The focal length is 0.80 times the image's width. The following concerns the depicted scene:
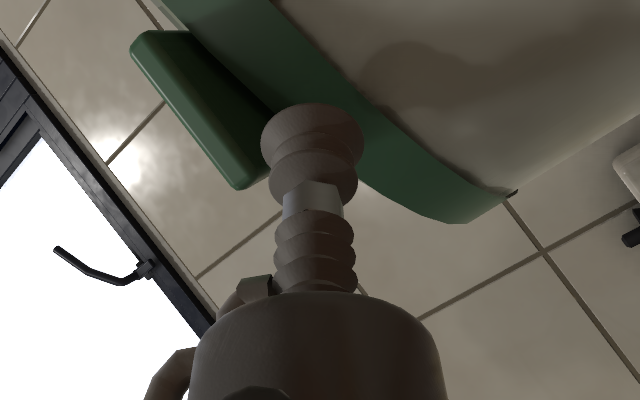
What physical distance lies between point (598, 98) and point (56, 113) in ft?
2.351

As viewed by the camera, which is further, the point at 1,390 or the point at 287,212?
the point at 1,390

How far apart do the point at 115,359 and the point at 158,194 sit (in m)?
0.338

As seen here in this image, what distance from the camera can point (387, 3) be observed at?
0.139 metres

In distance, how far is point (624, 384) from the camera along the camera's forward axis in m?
0.551

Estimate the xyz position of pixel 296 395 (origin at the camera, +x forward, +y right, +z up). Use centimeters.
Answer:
(6.2, -0.3, -2.3)

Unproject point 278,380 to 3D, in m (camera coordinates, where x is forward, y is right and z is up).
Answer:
(0.063, -0.005, -0.022)

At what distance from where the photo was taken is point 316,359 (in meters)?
0.065

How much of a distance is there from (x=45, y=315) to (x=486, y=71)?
3.033 feet

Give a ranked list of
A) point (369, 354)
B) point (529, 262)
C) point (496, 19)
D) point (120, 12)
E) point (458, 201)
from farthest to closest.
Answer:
point (120, 12) > point (529, 262) > point (458, 201) > point (496, 19) > point (369, 354)

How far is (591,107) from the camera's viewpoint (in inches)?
7.09

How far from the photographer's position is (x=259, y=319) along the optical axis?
0.231 feet

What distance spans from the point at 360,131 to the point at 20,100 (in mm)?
743

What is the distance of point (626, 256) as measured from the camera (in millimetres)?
513

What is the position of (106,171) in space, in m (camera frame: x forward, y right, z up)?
(0.717, -0.297, 0.040)

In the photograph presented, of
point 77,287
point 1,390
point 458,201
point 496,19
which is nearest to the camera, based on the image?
point 496,19

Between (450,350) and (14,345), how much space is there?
2.576ft

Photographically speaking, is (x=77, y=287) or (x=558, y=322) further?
(x=77, y=287)

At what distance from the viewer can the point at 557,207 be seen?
0.522 m

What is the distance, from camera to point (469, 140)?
0.175 meters

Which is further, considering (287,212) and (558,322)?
(558,322)

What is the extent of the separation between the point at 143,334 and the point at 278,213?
347 mm

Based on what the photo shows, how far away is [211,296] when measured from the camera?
0.712 m
